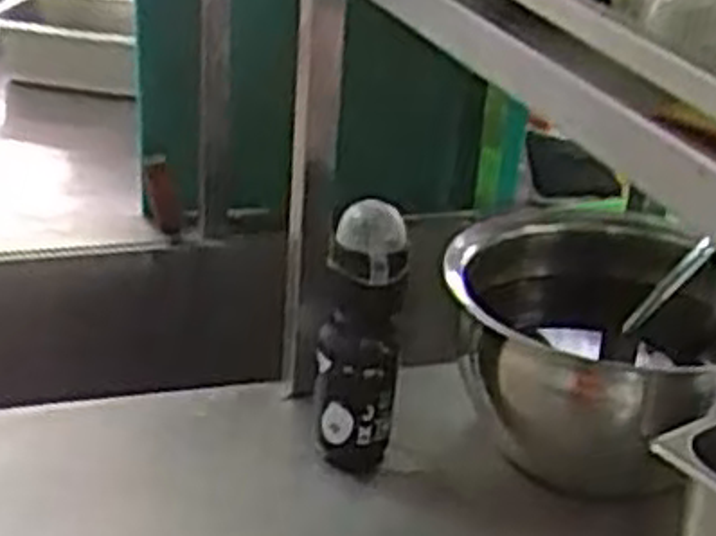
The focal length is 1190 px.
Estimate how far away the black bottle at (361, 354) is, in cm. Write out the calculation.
Endpoints: (372, 197), (346, 472)
Physical span: about 23.4 cm
Span in the image = sqrt((372 - 346)^2 + (472 - 197)^2) = 276 px
Distance from the camera = focal length * physical span / span in the image = 1190 * 23.4 / 276 = 100.9 cm
